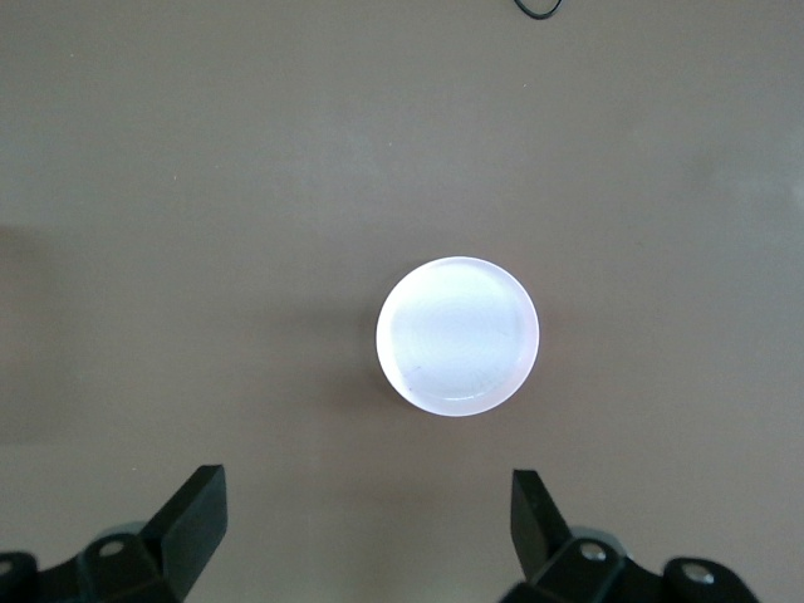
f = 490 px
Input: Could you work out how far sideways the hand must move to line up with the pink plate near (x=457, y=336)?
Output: 0.075 m to the right
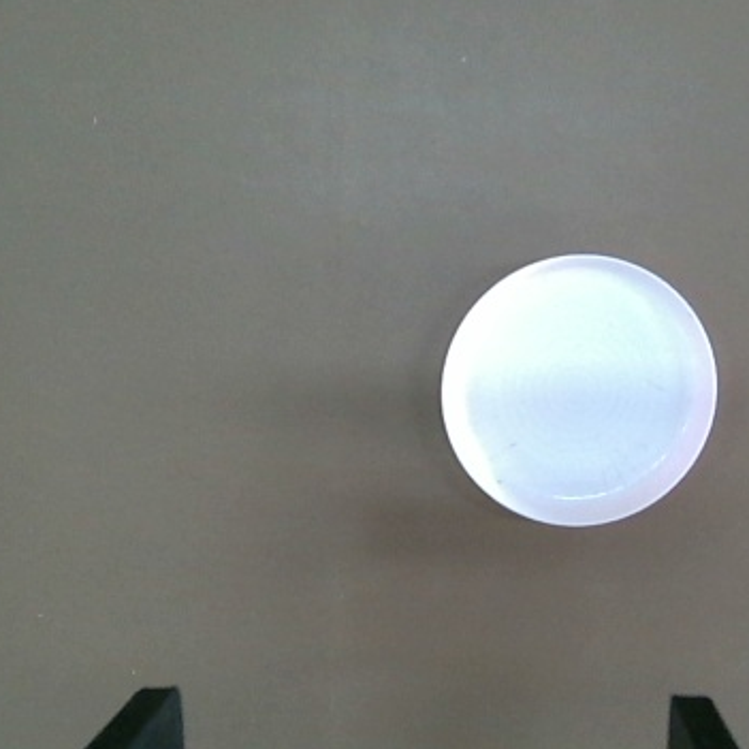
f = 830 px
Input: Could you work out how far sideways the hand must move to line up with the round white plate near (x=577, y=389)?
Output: 0.076 m to the right
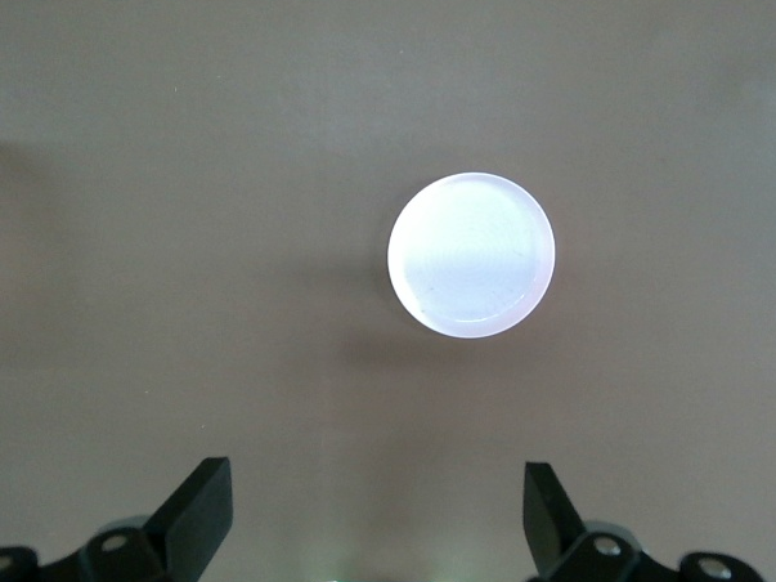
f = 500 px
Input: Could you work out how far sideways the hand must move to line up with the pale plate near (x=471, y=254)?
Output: 0.078 m to the right
